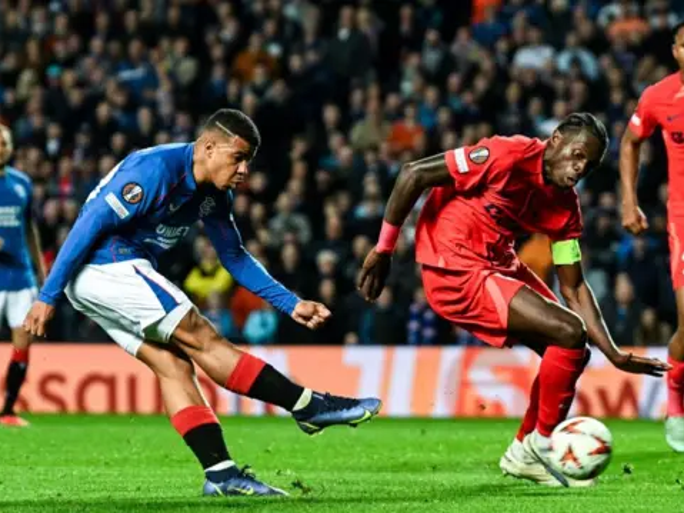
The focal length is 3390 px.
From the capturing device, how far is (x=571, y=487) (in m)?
17.0

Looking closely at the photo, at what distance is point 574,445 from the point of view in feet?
55.5

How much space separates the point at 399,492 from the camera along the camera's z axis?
54.2 ft

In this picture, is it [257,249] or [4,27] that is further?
[4,27]

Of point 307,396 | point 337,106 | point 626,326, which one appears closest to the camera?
point 307,396

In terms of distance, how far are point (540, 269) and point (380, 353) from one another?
185 cm

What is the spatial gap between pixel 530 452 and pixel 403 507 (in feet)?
9.38

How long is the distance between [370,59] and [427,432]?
16035 millimetres

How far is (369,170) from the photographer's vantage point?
38.3 metres

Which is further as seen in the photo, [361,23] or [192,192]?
[361,23]

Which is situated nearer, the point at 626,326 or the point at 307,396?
the point at 307,396

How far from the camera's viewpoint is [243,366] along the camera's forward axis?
1598cm

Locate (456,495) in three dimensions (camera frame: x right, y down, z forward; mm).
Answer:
(544, 1137, 16136)

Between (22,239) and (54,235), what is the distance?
977 centimetres

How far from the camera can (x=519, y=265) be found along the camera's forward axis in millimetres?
18398

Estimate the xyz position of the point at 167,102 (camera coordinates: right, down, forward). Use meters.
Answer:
(-2.14, -1.90, 41.71)

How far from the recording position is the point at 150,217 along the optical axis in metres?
16.4

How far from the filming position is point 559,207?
17.8 meters

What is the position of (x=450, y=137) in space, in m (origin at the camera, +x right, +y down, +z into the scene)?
(1.22, -1.33, 38.11)

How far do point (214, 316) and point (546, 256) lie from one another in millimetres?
3532

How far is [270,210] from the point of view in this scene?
39260mm

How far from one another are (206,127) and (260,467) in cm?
453

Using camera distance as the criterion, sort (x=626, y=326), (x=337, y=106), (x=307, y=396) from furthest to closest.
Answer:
(x=337, y=106), (x=626, y=326), (x=307, y=396)
